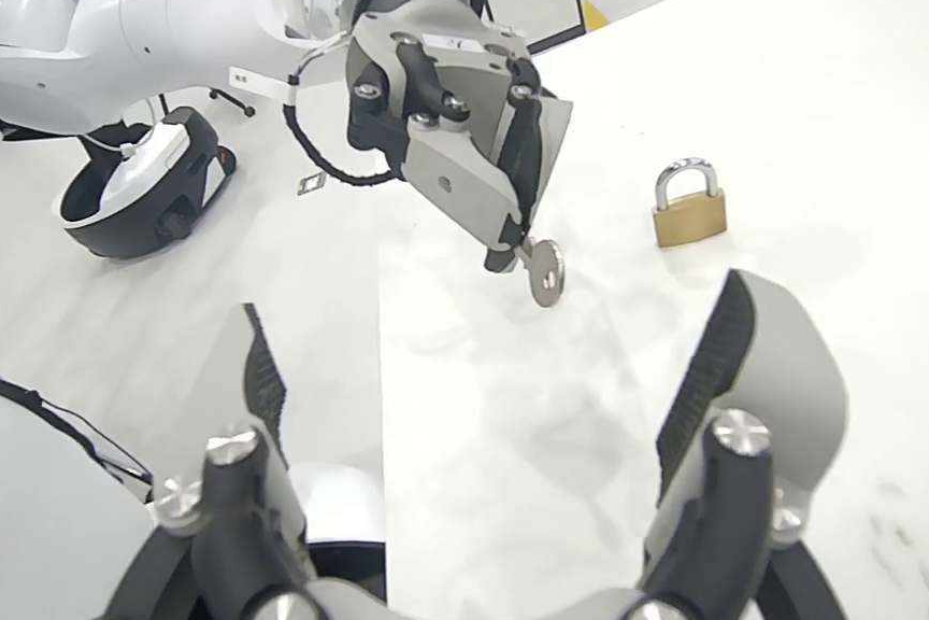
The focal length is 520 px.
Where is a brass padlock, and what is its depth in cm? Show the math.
Location: (683, 220)
Edges: (655, 207), (722, 194)
Apparent span = √((722 - 655)² + (207 - 194)²) = 68 px
Real span ≈ 4.0 cm
Distance = focal length · real span / apparent span = 520 · 4.0 / 68 = 30.6 cm
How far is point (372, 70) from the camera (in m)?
0.191
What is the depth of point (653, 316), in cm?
31.6
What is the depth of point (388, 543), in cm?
28.7
